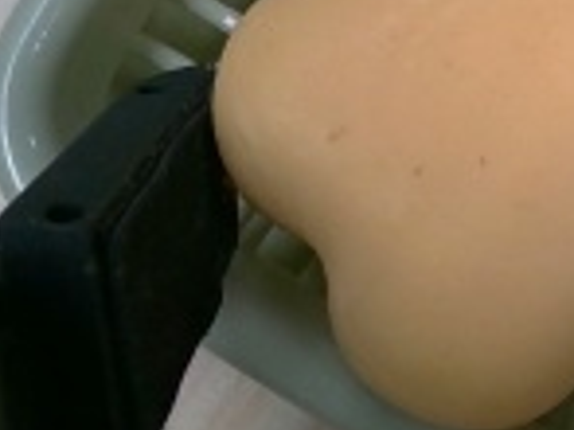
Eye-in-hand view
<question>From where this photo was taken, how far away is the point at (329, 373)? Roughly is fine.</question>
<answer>11cm</answer>
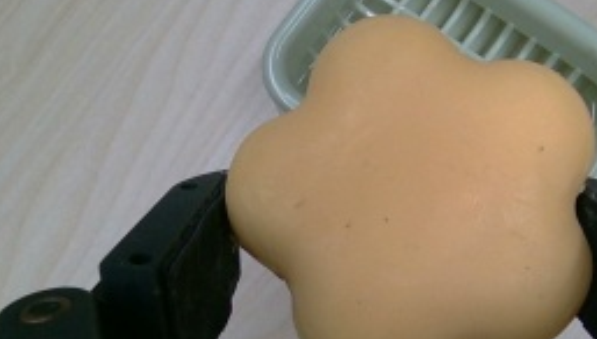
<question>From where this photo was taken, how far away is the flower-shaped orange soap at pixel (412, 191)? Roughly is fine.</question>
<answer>8cm</answer>
